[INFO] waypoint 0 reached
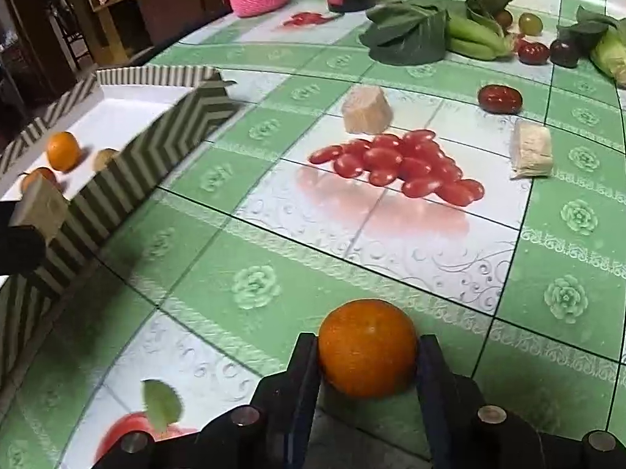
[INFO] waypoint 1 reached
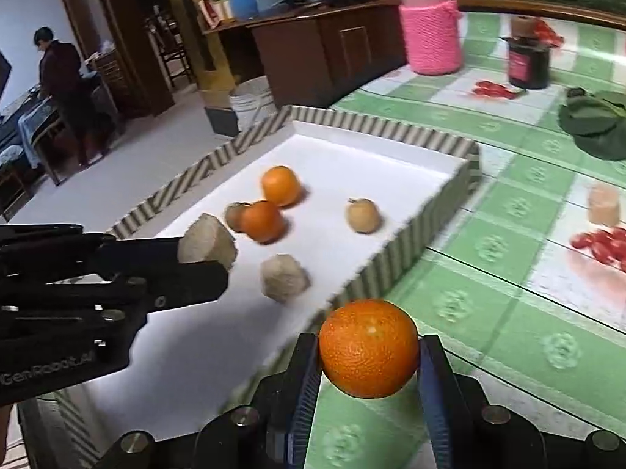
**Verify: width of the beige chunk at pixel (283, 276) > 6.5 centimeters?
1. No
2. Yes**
1. No

